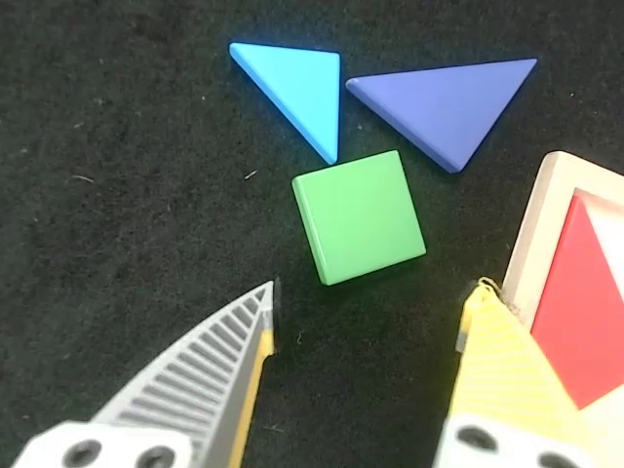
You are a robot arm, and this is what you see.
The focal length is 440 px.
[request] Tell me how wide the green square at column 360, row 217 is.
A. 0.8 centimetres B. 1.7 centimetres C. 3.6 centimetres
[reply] C
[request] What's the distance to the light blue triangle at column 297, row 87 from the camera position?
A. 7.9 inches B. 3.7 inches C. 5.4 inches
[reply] C
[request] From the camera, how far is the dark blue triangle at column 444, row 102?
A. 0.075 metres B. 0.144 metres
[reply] B
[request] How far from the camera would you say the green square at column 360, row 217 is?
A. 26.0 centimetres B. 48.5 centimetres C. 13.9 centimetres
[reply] C
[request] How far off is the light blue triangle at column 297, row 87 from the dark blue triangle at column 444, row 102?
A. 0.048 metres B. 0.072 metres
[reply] A
